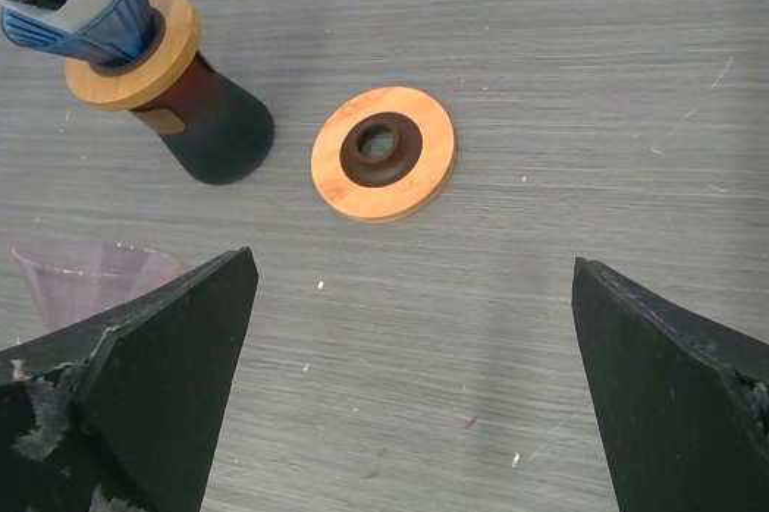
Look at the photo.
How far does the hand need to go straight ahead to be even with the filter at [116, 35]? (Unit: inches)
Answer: about 8.6 in
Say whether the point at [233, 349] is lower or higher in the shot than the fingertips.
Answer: lower
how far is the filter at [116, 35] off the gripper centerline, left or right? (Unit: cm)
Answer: left 18.4 cm
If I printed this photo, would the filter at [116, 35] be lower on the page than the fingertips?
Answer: no
